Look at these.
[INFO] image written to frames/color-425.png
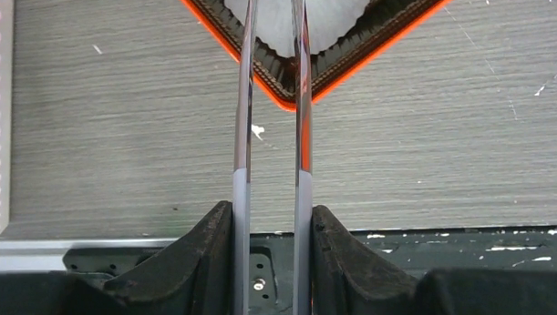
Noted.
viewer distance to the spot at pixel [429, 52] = 25 cm
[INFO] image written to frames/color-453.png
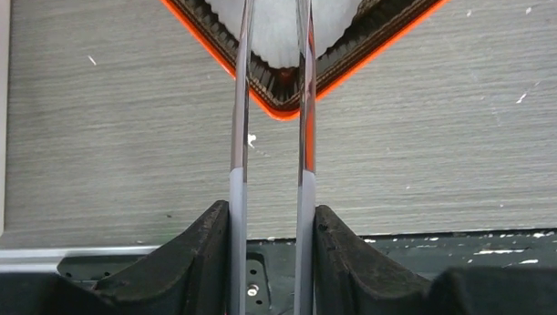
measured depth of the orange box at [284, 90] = 24 cm
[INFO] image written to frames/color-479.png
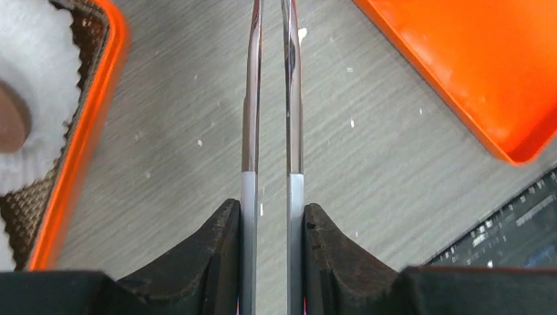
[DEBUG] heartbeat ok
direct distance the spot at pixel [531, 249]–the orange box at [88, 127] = 34 cm
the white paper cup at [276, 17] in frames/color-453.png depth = 24 cm
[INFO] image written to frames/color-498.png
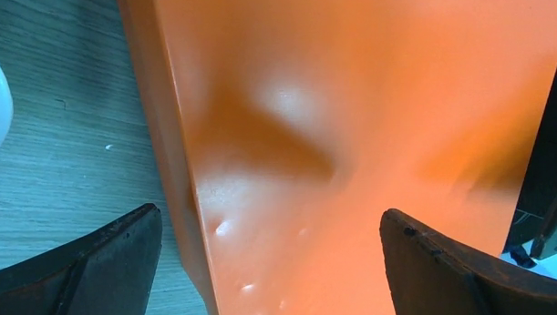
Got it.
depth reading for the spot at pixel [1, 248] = 18 cm
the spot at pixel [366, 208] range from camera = 18 cm
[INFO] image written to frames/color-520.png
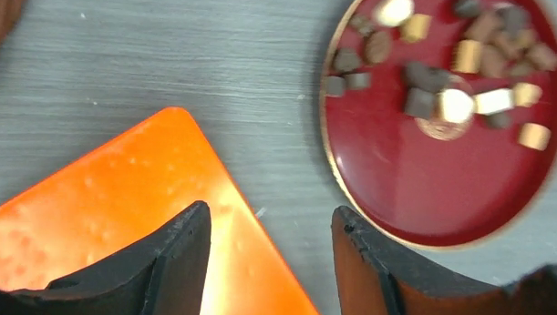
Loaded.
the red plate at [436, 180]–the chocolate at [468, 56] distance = 13 cm
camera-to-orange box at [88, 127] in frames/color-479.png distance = 16 cm
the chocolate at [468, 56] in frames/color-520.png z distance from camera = 40 cm
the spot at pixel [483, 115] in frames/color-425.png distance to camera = 27 cm
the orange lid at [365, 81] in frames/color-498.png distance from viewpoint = 15 cm
